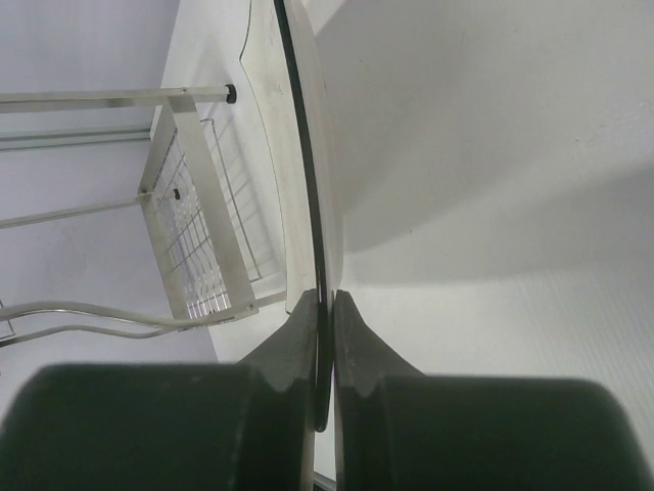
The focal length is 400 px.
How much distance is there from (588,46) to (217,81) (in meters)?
0.46

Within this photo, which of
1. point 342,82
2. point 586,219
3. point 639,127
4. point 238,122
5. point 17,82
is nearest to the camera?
point 639,127

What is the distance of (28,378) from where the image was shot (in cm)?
74.2

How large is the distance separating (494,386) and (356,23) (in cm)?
31.9

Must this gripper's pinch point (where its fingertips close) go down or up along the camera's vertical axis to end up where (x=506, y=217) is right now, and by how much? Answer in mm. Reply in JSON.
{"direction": "up", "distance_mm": 37}

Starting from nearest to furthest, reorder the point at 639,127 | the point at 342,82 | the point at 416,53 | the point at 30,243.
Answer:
the point at 639,127 < the point at 416,53 < the point at 342,82 < the point at 30,243

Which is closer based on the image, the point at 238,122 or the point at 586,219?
the point at 586,219

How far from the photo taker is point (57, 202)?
841 mm

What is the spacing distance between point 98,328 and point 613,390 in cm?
87.6

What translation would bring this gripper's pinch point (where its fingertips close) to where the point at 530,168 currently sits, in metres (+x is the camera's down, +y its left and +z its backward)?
(-0.062, -0.110, -0.063)

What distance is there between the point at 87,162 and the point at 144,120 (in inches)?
6.21

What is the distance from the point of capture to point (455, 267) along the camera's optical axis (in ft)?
0.89

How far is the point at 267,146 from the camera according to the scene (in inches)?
17.87

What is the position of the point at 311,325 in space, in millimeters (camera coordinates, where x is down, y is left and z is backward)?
(20, 5, -104)

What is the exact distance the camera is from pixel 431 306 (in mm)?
298

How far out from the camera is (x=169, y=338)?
2.882ft

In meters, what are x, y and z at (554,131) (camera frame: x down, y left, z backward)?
(-0.060, -0.114, -0.199)

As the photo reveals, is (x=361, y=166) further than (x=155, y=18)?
No

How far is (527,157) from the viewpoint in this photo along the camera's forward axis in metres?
0.21

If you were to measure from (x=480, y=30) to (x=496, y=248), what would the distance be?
0.12 metres

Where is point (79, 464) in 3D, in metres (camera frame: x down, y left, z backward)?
(0.016, 0.019, -0.029)

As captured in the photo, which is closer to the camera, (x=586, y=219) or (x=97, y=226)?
(x=586, y=219)

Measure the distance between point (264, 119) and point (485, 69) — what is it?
0.28 metres

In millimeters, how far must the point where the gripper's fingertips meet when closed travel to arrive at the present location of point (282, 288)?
360

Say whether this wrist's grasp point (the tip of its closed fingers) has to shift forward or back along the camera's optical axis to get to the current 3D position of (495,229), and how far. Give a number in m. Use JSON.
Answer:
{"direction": "forward", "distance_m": 0.090}

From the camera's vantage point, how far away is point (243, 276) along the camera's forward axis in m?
0.45

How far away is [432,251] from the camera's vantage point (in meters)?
0.28
